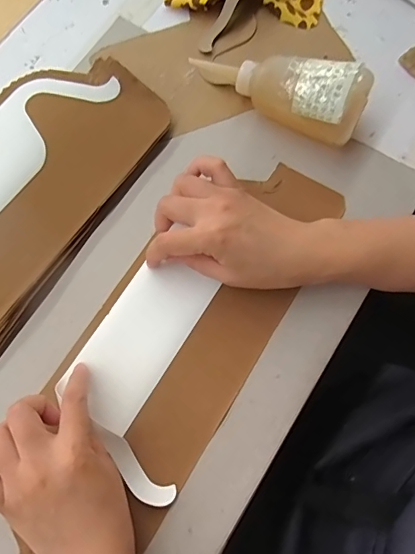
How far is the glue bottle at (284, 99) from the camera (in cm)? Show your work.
Edges: (189, 62), (373, 80)
Actual size ≈ 17.4 cm
Size in the image = √((373 − 189)² + (80 − 62)²) = 185 px
Focal length ≈ 440 px
Depth = focal length × actual size / size in the image = 440 × 17.4 / 185 = 41.4 cm
